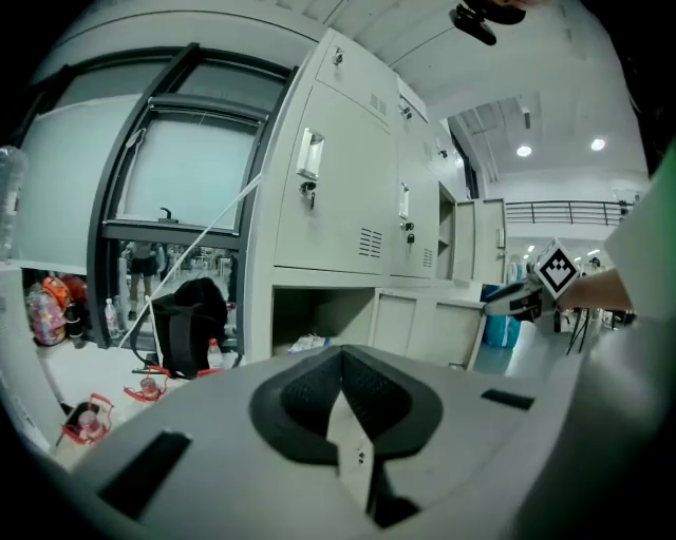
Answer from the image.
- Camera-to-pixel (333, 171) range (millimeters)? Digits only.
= 290
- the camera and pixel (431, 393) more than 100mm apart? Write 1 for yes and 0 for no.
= 0
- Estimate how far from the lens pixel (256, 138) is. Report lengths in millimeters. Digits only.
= 768
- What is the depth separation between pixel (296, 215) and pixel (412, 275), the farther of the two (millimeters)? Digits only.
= 210
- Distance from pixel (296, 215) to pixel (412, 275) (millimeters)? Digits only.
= 385
